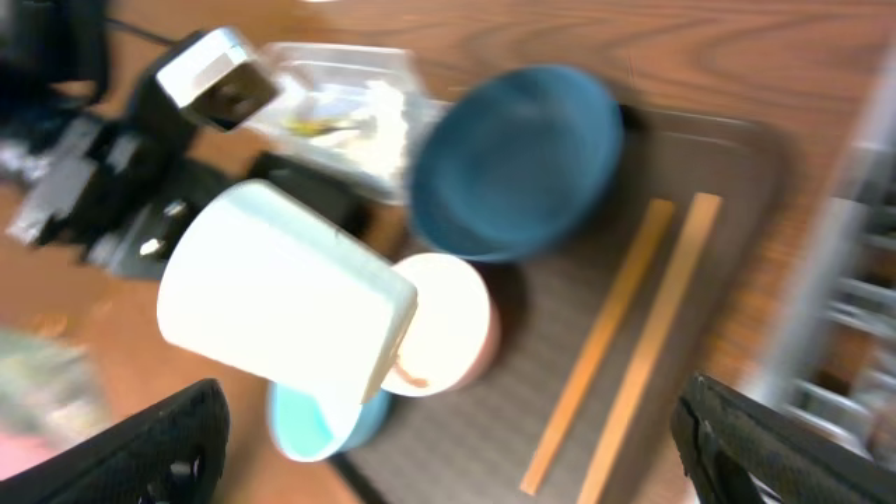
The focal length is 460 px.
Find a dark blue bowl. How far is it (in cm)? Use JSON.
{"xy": [518, 158], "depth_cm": 44.9}
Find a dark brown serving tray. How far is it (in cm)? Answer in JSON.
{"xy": [445, 455], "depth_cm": 36.3}
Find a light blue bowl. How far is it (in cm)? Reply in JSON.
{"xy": [318, 427], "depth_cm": 43.0}
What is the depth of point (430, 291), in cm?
41.1
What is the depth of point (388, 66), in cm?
54.0
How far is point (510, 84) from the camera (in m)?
0.441
